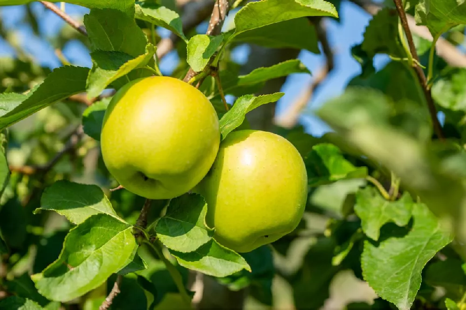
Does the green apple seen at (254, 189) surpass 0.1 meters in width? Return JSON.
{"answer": false}
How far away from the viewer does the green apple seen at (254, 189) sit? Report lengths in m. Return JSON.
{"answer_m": 0.445}
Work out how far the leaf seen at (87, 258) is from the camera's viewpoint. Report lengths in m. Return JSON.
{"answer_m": 0.426}
